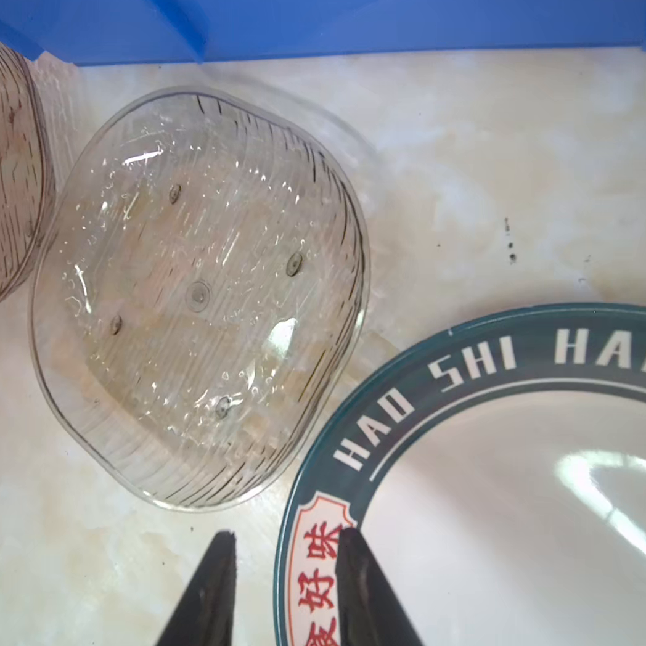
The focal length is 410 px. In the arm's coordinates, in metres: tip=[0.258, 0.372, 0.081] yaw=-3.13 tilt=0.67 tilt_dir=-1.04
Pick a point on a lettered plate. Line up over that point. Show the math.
Lettered plate: at (596, 475)
Going straight down, the gripper lands at: (333, 491)
Gap right in the image ≈ 0.078 m
Gap up in the image ≈ 0.009 m
Image right, in the arm's axes = (cos(yaw), sin(yaw)) = (cos(-3.13), sin(-3.13)) = (-1.000, -0.012)
Image up, in the arm's axes = (-sin(yaw), cos(yaw)) = (0.012, -1.000)
Move = gap right * image right + gap up * image up = 0.078 * (-1.000, -0.012) + 0.009 * (0.012, -1.000) = (-0.078, -0.010) m
New position = tip + move = (0.258, 0.372) + (-0.078, -0.010) = (0.180, 0.362) m
Length of the move = sqrt((-0.078)^2 + (-0.010)^2) = 0.079 m
Lined up already (within 0.02 m)? 0.079 >= 0.02, so no
